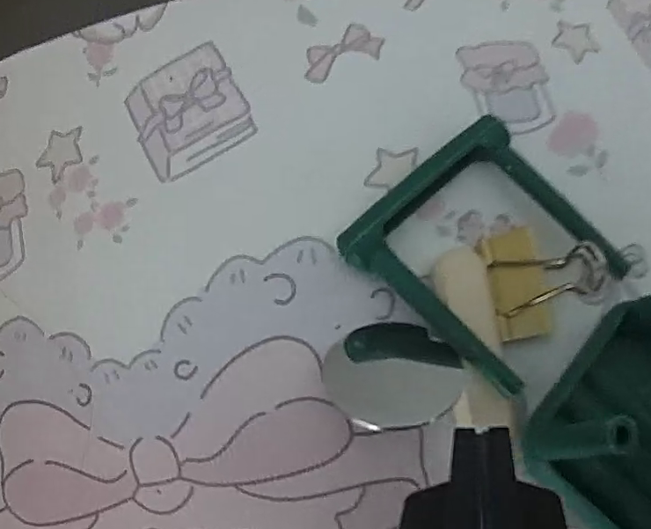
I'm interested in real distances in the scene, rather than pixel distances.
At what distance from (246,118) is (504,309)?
0.324 feet

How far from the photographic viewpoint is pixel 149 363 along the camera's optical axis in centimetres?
15.3

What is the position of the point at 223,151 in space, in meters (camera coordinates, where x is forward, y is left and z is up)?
(0.165, 0.033, 0.035)

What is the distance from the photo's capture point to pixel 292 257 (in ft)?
0.52

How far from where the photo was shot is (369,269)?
0.15 meters

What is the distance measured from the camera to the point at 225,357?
15.3 centimetres

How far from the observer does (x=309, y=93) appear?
0.552 feet

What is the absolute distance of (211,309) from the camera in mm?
156

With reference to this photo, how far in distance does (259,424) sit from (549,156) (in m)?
0.12

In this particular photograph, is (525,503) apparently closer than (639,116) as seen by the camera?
Yes

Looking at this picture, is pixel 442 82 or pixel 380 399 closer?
pixel 380 399

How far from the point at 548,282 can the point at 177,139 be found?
125mm

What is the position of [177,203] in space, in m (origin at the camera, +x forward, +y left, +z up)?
(0.162, 0.046, 0.019)

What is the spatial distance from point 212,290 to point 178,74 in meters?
0.07

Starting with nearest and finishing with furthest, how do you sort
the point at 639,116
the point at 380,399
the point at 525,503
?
1. the point at 525,503
2. the point at 380,399
3. the point at 639,116

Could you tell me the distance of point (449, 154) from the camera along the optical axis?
0.15 m

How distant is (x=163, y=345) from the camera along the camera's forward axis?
15.4cm

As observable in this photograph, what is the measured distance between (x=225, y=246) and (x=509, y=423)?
0.10 m

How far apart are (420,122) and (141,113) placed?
0.09 metres

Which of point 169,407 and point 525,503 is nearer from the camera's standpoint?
point 525,503

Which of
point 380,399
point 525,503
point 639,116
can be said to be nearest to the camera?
point 525,503

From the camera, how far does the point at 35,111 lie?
0.17 m

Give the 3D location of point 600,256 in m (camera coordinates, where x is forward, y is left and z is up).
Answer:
(0.156, -0.086, 0.003)
